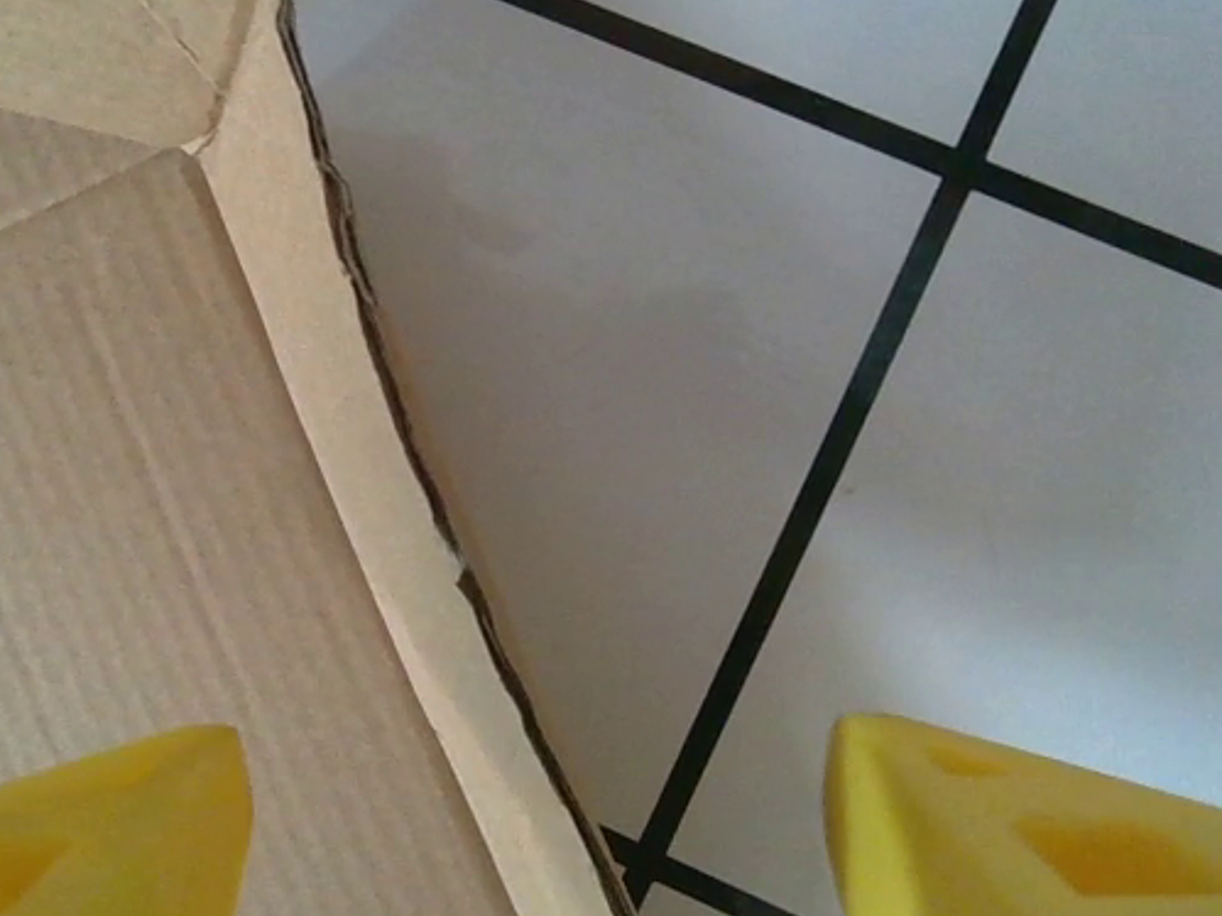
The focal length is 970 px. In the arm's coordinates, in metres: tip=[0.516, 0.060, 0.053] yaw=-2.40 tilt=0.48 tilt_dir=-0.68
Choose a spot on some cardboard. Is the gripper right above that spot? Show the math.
Cardboard: at (79, 503)
Where the gripper would land: (552, 672)
Error right in the picture ≈ -0.067 m
Error up in the picture ≈ 0.023 m
Picture right, in the arm's axes = (cos(yaw), sin(yaw)) = (cos(-2.40), sin(-2.40)) = (-0.737, -0.675)
Picture up, in the arm's axes = (-sin(yaw), cos(yaw)) = (0.675, -0.737)
Move = error right × picture right + error up × picture up = -0.067 × (-0.737, -0.675) + 0.023 × (0.675, -0.737) = (0.065, 0.028) m
Goal = tip + move = (0.516, 0.060) + (0.065, 0.028) = (0.581, 0.088) m
Length of the move = √(0.065² + 0.028²) = 0.071 m
Lined up (within 0.02 m)? 0.071 ≥ 0.02, so no
